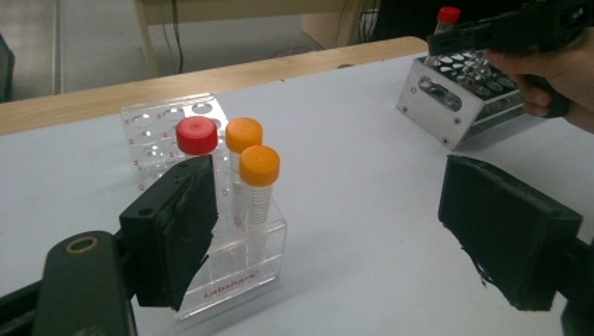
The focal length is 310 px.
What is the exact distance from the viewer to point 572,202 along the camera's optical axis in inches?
13.02

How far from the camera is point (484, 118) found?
352mm

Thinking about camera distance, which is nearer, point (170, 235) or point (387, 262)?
point (170, 235)

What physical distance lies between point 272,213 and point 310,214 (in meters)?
0.094

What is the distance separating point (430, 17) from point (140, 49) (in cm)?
163.6

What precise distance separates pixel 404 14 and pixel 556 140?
1.143 m

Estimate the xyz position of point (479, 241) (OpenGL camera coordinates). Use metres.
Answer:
(0.050, -0.020, -0.083)

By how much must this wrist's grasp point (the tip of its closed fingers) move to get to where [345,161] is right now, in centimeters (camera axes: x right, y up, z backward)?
(4.4, 0.9, -22.7)

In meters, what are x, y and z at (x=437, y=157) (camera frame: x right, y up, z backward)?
(0.167, 0.012, -0.360)

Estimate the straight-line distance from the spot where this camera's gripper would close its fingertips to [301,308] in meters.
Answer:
0.150

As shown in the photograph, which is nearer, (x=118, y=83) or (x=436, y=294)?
(x=436, y=294)

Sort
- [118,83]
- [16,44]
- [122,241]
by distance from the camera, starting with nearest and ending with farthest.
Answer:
[122,241] < [118,83] < [16,44]

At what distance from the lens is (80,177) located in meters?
0.285

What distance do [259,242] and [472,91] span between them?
292mm

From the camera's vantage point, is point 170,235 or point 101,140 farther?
point 101,140

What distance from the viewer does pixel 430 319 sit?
0.743 ft

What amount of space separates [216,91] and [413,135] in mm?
282

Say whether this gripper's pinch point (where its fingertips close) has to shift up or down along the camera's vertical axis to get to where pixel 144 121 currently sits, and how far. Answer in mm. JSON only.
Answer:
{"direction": "up", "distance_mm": 40}

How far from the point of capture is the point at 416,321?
0.225m

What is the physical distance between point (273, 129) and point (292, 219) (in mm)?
130

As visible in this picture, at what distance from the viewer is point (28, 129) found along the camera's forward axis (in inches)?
13.76

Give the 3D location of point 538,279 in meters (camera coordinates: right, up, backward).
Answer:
(0.054, -0.025, -0.067)

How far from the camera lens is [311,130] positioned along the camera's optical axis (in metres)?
0.370

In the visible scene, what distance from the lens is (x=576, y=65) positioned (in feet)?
0.826

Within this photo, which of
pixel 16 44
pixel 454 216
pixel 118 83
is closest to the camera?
pixel 454 216

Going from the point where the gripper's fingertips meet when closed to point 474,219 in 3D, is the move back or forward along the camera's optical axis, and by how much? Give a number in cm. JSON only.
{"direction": "back", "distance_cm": 2.7}

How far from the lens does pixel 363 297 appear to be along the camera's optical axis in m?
0.233
